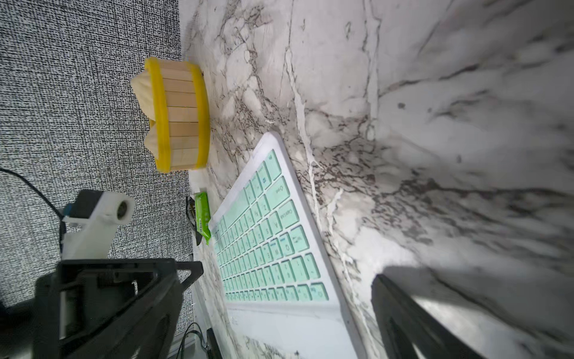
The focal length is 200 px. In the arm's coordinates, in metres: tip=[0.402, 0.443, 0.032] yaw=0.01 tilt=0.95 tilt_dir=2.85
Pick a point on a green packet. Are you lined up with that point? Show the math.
Green packet: pixel (202, 205)
Going straight down, the gripper lands at: (320, 268)
Offset right in the image ≈ -0.247 m
Offset up in the image ≈ -0.041 m, after correcting for the viewing angle (in raw pixels, the point is above the landing spot)
Image right, in the arm's axes = (cos(yaw), sin(yaw)) = (cos(0.01), sin(0.01)) = (1.000, 0.010)
Image up, in the arm's axes = (-sin(yaw), cos(yaw)) = (-0.010, 1.000)
Move = offset right * image right + offset up * image up = -0.247 * (1.000, 0.010) + (-0.041) * (-0.010, 1.000) = (-0.247, -0.043) m
New position = tip + move = (0.402, 0.443) + (-0.247, -0.043) = (0.155, 0.400) m
Distance to move = sqrt((-0.247)^2 + (-0.043)^2) = 0.251 m
Lined up (within 0.02 m)? 0.251 >= 0.02, so no
